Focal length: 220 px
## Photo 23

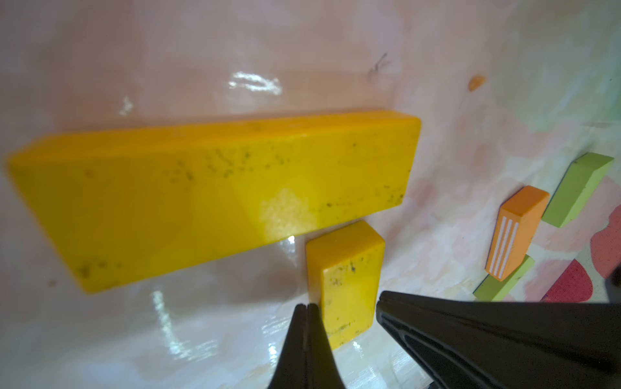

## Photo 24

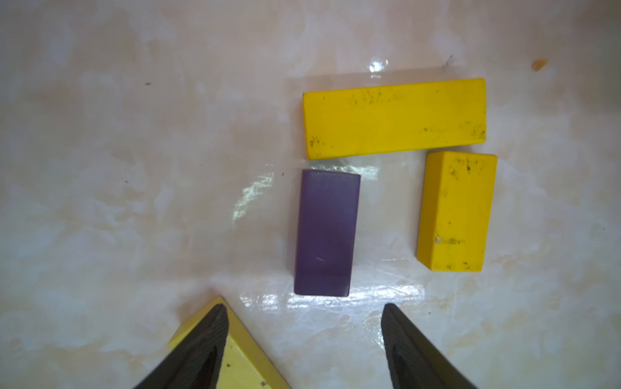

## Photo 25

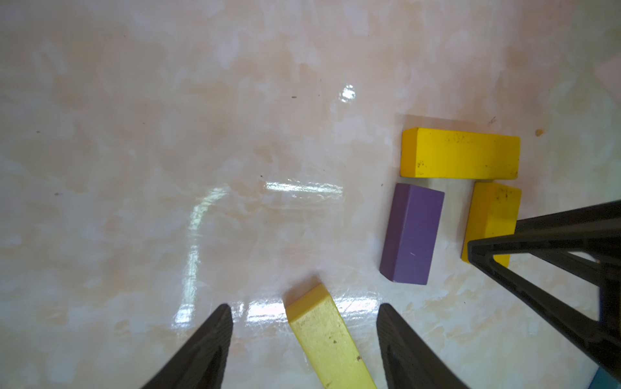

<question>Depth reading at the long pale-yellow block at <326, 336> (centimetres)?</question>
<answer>13.1 cm</answer>
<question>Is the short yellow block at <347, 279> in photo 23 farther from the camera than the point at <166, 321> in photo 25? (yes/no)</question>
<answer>No</answer>
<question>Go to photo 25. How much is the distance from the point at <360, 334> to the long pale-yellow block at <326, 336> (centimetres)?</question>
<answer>3.8 cm</answer>
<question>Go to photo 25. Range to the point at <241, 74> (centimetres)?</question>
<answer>12.1 cm</answer>
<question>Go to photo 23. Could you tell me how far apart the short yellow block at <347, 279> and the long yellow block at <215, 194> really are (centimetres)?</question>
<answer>6.0 cm</answer>
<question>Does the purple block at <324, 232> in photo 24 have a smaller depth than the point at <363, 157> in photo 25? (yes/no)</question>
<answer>Yes</answer>
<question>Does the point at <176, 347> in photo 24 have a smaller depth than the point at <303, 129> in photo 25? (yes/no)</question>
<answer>Yes</answer>
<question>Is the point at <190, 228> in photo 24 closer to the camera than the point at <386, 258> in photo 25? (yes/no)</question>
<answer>Yes</answer>
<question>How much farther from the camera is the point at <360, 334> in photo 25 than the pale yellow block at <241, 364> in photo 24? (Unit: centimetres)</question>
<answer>4.1 cm</answer>
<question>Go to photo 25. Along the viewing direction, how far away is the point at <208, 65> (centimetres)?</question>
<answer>11.7 cm</answer>
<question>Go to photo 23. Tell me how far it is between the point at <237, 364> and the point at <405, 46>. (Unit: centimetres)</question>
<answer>14.1 cm</answer>
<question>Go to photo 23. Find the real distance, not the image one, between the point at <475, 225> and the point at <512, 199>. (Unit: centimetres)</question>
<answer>3.5 cm</answer>
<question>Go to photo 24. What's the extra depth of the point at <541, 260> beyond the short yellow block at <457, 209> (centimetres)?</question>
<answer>2.3 cm</answer>
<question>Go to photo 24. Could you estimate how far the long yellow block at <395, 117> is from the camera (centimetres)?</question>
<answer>10.4 cm</answer>
